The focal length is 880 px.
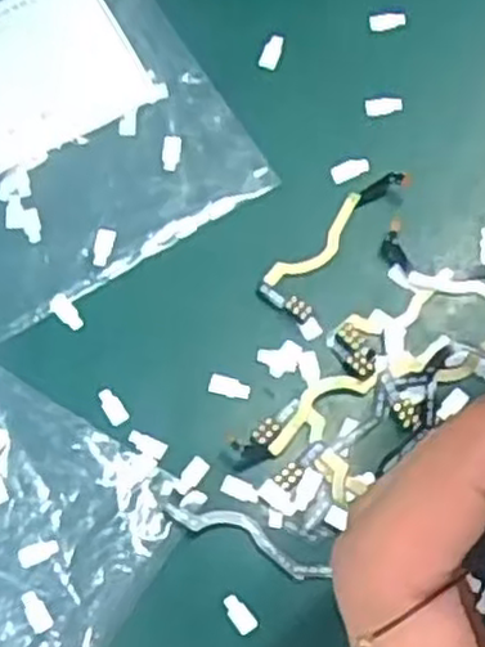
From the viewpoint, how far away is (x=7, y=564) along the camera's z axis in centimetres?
22.8

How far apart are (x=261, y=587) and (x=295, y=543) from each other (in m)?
0.01

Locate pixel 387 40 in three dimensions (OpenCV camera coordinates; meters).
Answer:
(0.044, -0.084, 0.292)

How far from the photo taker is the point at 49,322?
254 mm

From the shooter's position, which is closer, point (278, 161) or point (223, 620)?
point (223, 620)

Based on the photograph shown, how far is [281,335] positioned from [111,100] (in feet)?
0.29

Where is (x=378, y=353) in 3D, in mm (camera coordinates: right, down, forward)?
(38, 9, 252)

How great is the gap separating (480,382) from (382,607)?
0.427 feet

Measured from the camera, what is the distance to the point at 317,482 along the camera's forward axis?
0.774ft

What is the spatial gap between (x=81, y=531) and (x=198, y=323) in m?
0.07

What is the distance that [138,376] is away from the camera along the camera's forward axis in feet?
0.81

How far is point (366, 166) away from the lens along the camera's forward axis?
0.28 m

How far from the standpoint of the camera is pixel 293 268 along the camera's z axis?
26.2cm

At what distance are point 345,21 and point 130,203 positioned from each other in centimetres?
9.0

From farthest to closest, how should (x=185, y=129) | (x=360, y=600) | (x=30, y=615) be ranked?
1. (x=185, y=129)
2. (x=30, y=615)
3. (x=360, y=600)

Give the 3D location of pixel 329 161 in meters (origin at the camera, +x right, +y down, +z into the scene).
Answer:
(0.026, -0.047, 0.277)

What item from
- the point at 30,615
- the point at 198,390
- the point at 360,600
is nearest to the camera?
the point at 360,600

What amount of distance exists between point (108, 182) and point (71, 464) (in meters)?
0.09

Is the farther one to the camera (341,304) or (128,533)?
(341,304)

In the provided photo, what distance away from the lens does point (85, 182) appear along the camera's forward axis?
0.27 m

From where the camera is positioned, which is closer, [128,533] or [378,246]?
[128,533]

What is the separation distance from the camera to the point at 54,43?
0.28m

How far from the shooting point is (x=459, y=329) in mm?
254
